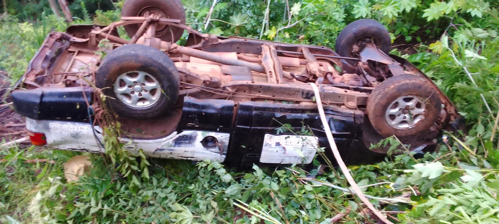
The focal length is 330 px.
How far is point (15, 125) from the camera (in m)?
4.137
